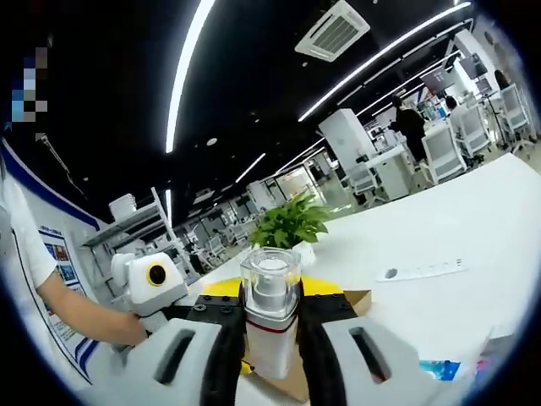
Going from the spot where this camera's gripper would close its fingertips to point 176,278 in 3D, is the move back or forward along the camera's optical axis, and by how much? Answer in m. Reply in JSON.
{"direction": "forward", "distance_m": 0.054}

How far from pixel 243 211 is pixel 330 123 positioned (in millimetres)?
3997

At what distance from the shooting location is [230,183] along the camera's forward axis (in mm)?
5665

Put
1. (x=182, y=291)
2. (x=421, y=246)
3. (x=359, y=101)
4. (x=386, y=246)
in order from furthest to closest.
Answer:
(x=359, y=101) → (x=386, y=246) → (x=421, y=246) → (x=182, y=291)

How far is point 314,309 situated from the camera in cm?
6.8

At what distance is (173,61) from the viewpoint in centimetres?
115.8

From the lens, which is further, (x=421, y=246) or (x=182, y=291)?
(x=421, y=246)

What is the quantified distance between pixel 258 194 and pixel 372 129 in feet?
14.445

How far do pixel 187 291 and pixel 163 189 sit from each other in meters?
4.481

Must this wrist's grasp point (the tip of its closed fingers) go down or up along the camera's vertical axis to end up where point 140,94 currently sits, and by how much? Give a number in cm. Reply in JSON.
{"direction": "up", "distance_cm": 120.4}

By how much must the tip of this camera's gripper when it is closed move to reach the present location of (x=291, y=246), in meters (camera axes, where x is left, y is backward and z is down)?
(-0.073, -0.620, 0.148)

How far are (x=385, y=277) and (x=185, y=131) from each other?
3.085 m

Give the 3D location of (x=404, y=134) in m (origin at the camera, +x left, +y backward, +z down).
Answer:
(-1.869, -1.869, -0.909)

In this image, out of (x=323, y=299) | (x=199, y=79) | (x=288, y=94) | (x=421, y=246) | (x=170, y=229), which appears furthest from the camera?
(x=288, y=94)

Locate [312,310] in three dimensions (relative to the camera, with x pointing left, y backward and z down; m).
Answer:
(-0.018, -0.068, 0.050)

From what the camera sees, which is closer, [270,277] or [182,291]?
[270,277]

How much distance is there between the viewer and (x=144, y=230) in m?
2.993

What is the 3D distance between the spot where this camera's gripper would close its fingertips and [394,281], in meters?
0.433

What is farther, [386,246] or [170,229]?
[170,229]

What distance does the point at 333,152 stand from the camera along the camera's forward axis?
5275 mm

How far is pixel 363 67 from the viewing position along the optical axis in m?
2.530

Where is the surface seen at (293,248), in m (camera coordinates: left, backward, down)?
(-0.095, -0.744, 0.210)

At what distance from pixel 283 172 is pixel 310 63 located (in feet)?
12.039

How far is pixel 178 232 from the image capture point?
18.227 feet

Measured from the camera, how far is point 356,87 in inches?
152.64

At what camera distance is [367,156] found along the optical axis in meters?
4.612

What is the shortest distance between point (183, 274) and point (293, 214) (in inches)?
81.99
